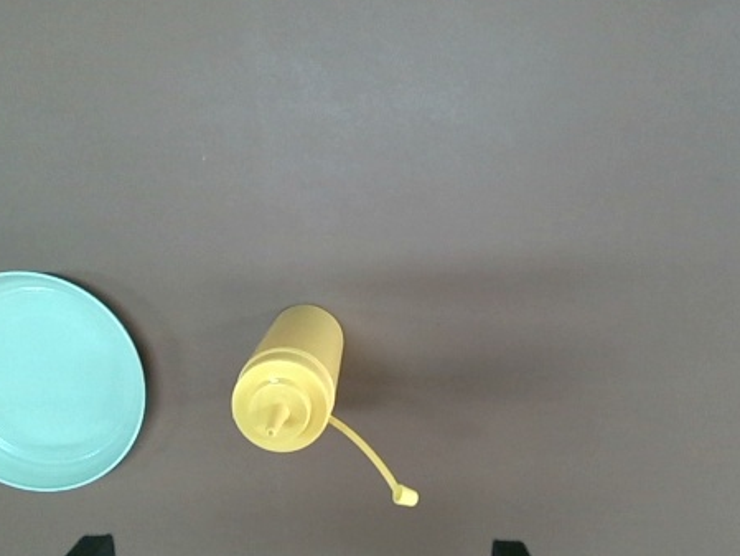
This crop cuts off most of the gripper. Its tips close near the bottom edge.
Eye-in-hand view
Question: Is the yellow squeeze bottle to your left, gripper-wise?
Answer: yes

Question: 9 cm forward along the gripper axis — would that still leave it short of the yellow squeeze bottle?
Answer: yes

